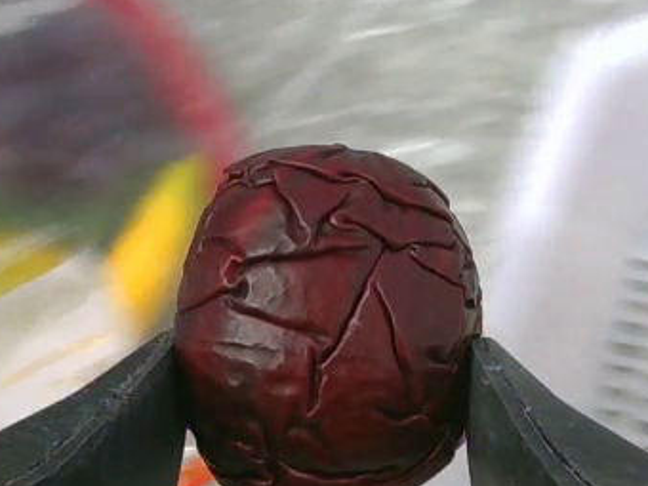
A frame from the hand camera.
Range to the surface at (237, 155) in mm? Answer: 382
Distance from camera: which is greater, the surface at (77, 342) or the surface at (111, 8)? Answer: surface at (111, 8)
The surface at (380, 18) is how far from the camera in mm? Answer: 392
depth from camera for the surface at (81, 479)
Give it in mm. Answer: 89
